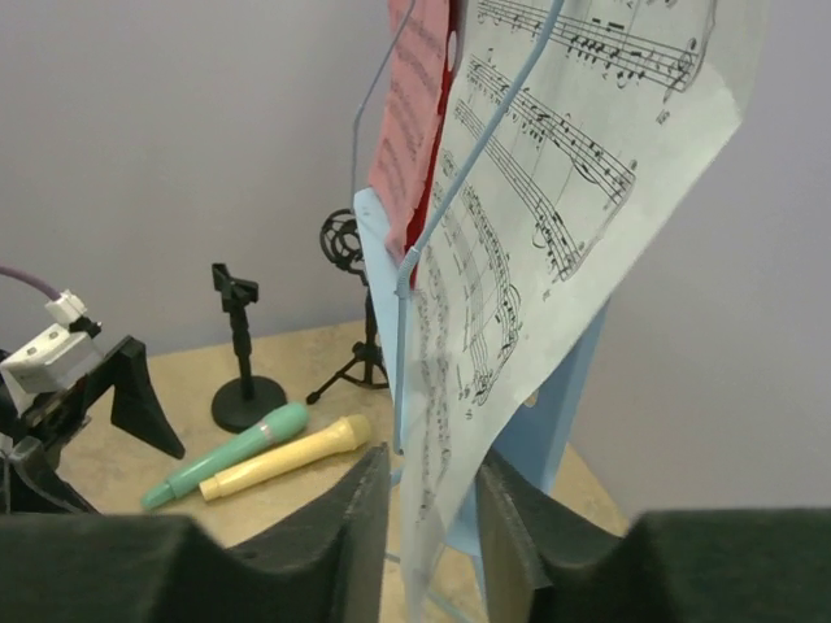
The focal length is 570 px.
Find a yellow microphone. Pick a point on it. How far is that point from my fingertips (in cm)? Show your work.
Where the fingertips would meet: pixel (432, 457), depth: about 14.6 cm
Yellow microphone: pixel (344, 435), depth: about 78.5 cm
Ahead = object depth - fingertip depth = 78.5 - 14.6 = 63.9 cm
Right of the fingertips: about -13.2 cm
Down from the fingertips: about 12.7 cm
Distance = sqrt(ahead^2 + right^2 + down^2) = sqrt(63.9^2 + (-13.2)^2 + 12.7^2) = 66.5 cm
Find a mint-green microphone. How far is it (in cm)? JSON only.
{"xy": [283, 422], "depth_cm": 79.3}
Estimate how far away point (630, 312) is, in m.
0.73
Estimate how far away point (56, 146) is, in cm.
71.4
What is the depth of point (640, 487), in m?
0.75
